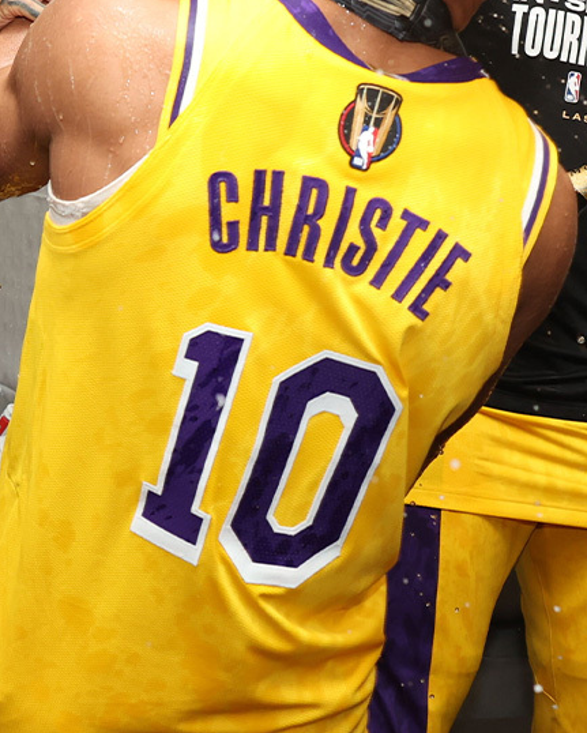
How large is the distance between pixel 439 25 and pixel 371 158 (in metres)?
0.17

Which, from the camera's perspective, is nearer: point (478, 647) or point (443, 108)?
point (443, 108)

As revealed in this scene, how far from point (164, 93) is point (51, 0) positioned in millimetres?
351

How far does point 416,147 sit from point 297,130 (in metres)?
0.12

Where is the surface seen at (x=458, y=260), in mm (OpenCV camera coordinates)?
(159, -103, 1446)

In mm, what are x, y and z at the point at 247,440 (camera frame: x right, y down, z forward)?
(-46, 72, 1467)

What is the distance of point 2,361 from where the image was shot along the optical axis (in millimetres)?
3242

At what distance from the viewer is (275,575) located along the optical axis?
153 cm

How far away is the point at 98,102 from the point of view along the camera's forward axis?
1367 mm

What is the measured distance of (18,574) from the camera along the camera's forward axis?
5.11ft

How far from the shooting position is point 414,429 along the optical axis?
1564 mm

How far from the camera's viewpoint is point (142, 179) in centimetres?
137

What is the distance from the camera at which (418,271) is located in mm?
1438

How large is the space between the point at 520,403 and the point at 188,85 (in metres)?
1.16

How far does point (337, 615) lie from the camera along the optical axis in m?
1.64

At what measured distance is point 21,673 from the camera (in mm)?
1567

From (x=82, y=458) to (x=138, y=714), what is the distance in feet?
0.92

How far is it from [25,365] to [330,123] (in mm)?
439

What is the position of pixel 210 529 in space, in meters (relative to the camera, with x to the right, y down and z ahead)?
(-0.08, 0.16, 1.50)

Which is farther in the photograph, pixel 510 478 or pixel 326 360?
pixel 510 478
